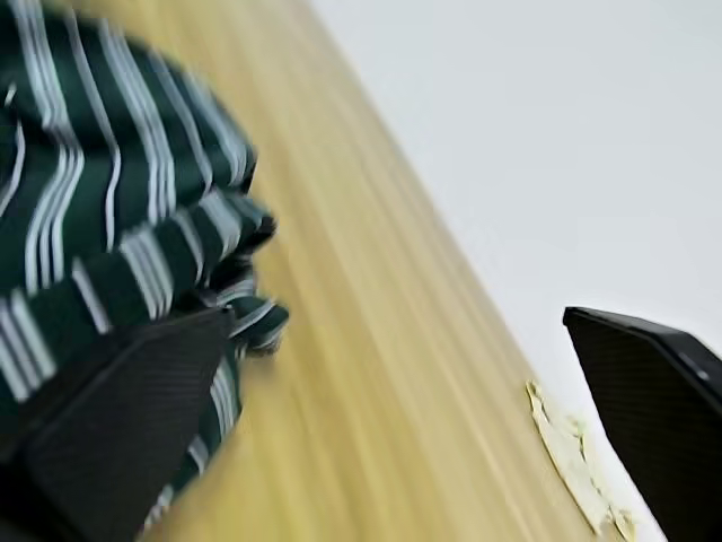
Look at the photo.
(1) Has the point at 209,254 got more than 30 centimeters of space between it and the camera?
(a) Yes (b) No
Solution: (b) No
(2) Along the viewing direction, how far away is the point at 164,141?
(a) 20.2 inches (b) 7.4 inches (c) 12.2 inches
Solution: (b) 7.4 inches
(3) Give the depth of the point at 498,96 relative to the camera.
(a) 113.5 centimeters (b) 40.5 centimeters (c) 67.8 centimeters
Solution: (c) 67.8 centimeters
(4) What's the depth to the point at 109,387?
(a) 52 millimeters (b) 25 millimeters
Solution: (a) 52 millimeters
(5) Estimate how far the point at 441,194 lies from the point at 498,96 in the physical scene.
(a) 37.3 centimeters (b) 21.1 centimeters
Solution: (b) 21.1 centimeters
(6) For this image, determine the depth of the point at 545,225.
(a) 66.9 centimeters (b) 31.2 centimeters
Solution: (a) 66.9 centimeters
